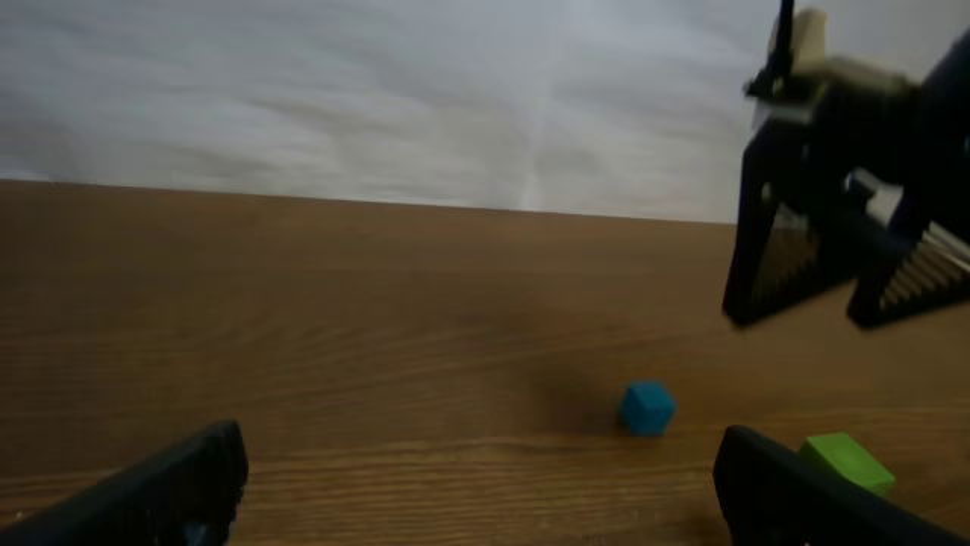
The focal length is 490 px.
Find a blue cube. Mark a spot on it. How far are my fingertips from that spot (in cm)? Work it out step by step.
Where the fingertips would meet: at (475, 456), depth ≈ 9.6 cm
Blue cube: at (647, 408), depth ≈ 34.2 cm
Ahead = object depth - fingertip depth = 34.2 - 9.6 = 24.6 cm
Right of the fingertips ≈ 12.1 cm
Down from the fingertips ≈ 5.8 cm
Distance = √(ahead² + right² + down²) = √(24.6² + 12.1² + 5.8²) = 28.0 cm
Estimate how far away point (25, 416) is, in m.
0.28
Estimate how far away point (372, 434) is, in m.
0.31
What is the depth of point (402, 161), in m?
0.61
